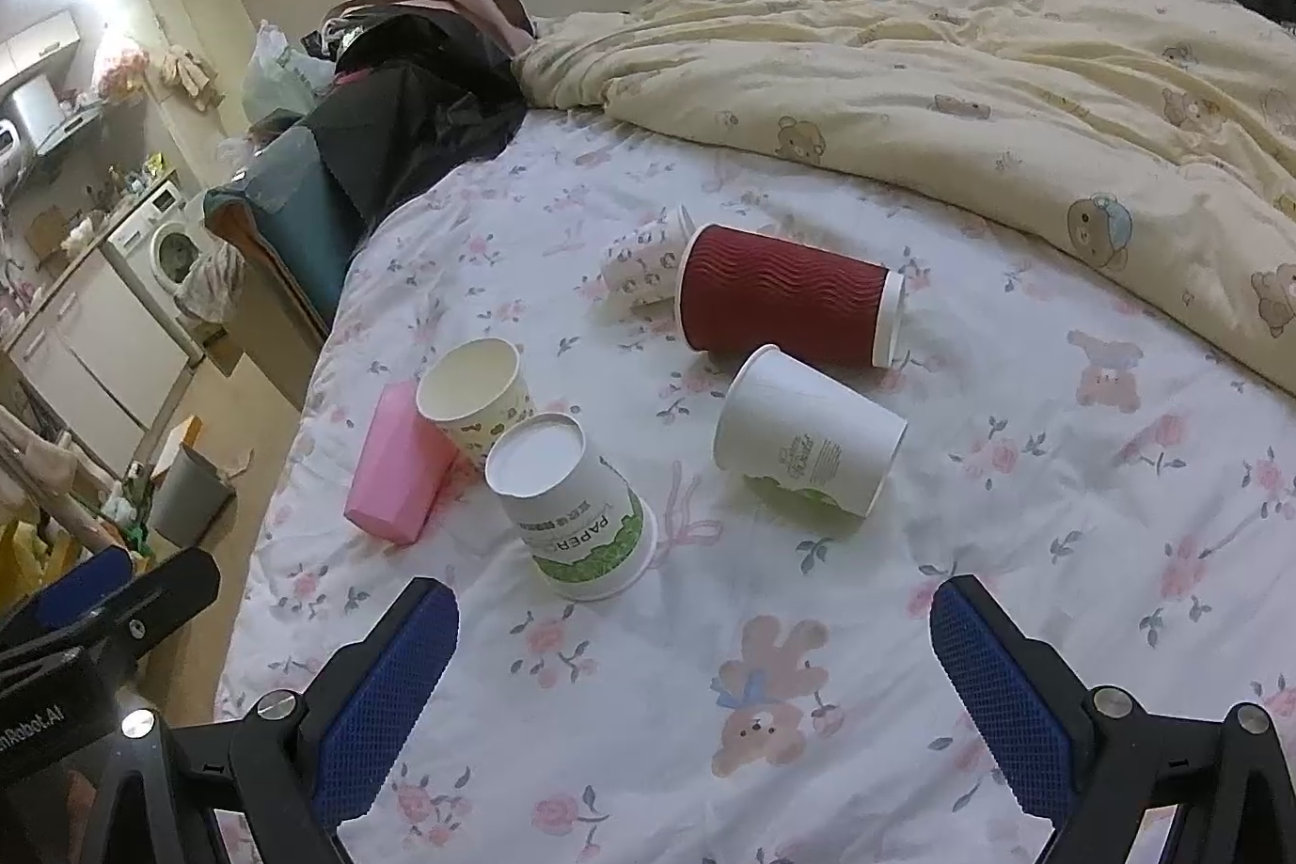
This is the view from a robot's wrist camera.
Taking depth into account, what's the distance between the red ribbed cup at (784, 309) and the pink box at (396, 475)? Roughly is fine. 26 cm
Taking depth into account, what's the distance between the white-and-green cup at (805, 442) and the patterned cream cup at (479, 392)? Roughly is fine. 19 cm
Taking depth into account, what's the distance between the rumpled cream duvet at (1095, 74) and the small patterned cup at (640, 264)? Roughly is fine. 51 cm
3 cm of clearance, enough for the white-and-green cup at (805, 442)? no
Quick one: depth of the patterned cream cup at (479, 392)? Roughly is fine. 33 cm
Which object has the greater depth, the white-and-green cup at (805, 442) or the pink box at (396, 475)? the pink box
